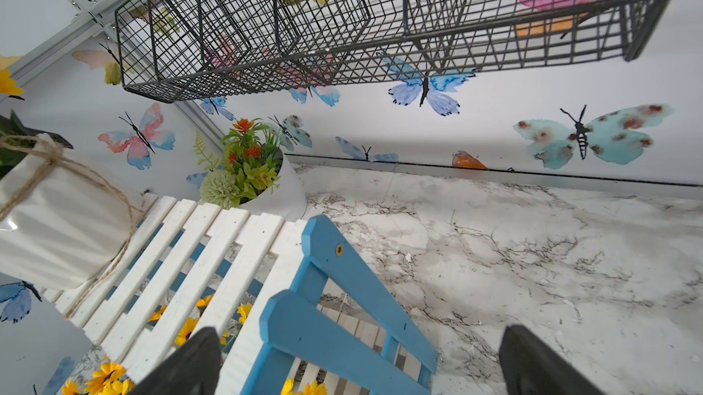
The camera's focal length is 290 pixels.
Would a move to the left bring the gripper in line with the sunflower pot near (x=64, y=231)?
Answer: Yes
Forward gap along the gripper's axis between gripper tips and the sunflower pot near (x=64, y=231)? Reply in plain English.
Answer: Moving straight along its axis, the tool tip reaches the level of the sunflower pot near (x=64, y=231) after 102 millimetres.
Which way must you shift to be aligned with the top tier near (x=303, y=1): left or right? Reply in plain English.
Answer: With respect to the fingers, the top tier near (x=303, y=1) is located on the left.
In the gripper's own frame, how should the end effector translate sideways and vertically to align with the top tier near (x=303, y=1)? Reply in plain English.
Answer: The sideways and vertical offset from the gripper's axis to the top tier near (x=303, y=1) is 72 millimetres to the left and 109 millimetres up.
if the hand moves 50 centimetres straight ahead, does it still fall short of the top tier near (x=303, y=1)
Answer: No
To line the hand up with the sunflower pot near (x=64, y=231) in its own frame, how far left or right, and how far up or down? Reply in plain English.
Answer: To center the sunflower pot near (x=64, y=231) on the tool axis, the gripper moves 202 millimetres to the left and 34 millimetres down.
